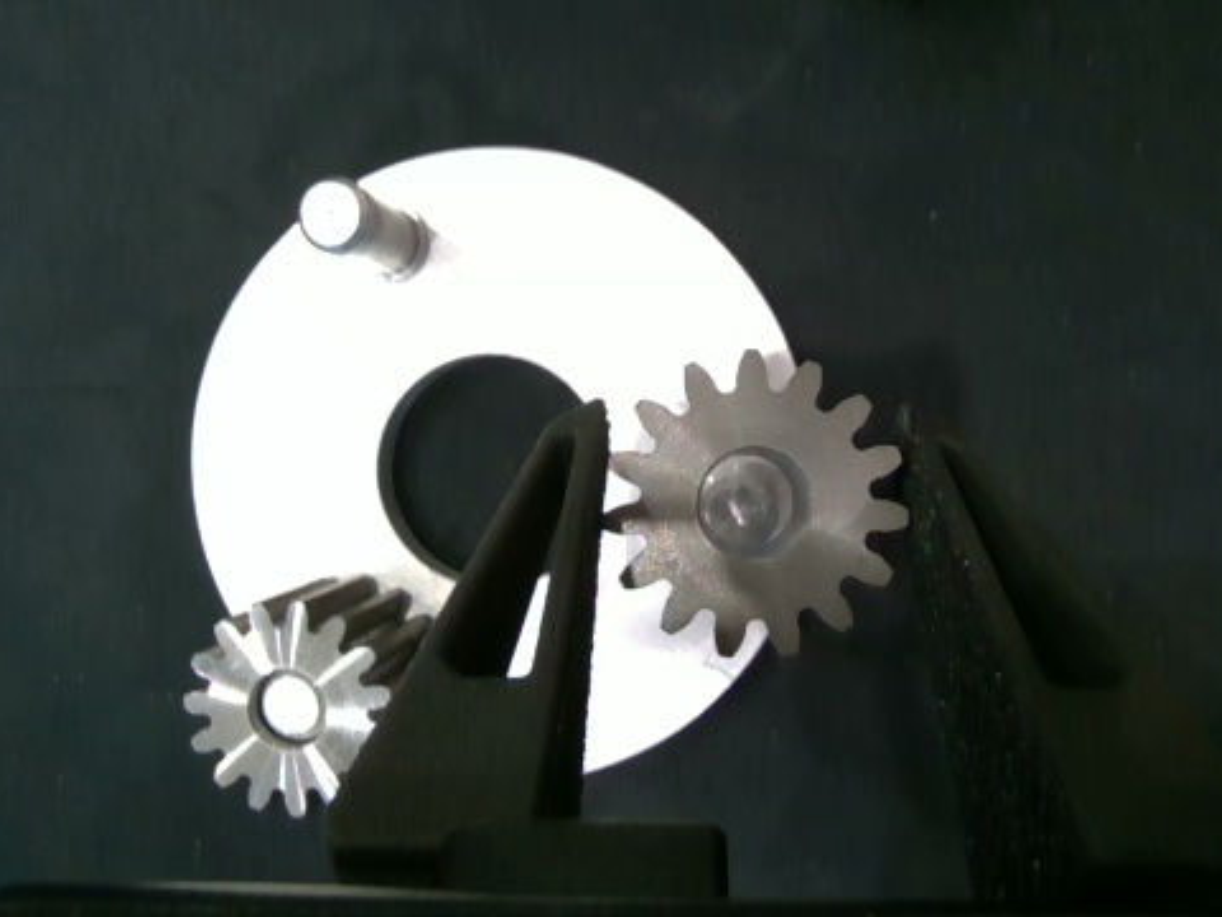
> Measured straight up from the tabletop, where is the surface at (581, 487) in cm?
8.3 centimeters
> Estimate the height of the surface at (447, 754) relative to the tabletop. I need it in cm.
11.4 centimeters
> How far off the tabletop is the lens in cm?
18.0 centimeters
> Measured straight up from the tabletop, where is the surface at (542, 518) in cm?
8.3 centimeters
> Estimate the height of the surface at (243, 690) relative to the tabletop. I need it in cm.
3.6 centimeters
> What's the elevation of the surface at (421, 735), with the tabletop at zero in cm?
11.3 centimeters
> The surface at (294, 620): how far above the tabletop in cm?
3.5 centimeters
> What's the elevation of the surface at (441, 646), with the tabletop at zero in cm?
10.5 centimeters
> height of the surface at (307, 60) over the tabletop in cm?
0.0 centimeters
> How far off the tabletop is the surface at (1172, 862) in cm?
11.7 centimeters
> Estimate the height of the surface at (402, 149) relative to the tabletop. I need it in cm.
0.0 centimeters
